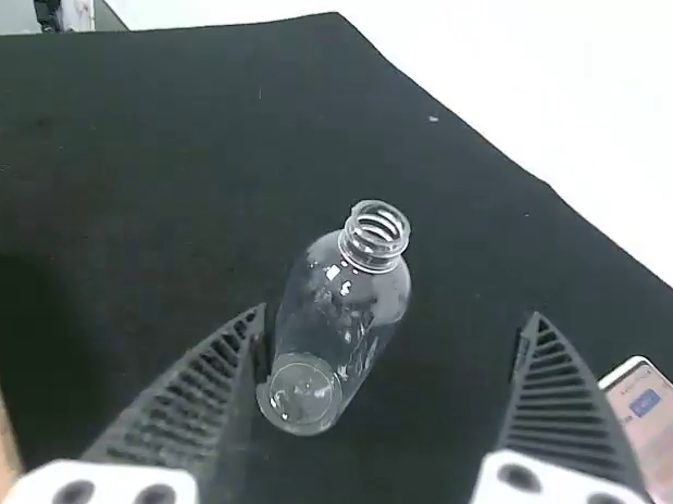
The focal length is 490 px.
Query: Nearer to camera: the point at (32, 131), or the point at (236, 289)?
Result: point at (236, 289)
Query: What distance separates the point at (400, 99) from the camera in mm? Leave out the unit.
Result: 438
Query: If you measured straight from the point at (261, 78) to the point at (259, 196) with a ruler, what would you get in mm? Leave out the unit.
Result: 139
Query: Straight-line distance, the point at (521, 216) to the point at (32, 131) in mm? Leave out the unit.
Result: 343
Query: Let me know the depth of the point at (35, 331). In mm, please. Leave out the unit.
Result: 232
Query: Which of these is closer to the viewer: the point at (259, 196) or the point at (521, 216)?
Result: point at (259, 196)
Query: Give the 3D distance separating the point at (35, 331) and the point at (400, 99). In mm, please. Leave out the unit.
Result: 335
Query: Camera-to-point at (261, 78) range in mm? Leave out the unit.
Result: 410
